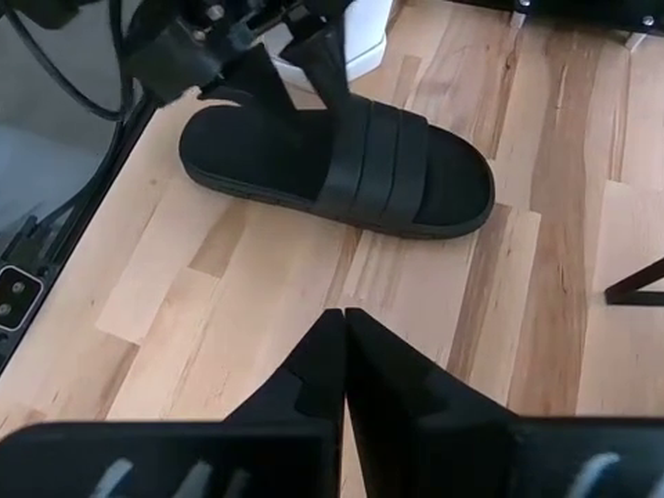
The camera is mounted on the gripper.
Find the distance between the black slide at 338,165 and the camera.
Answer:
31.5 cm
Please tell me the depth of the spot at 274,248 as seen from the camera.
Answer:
36.3 cm
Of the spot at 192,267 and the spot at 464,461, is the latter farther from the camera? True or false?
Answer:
false
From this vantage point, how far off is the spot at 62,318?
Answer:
34.2 cm
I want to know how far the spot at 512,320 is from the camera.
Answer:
33.5 cm
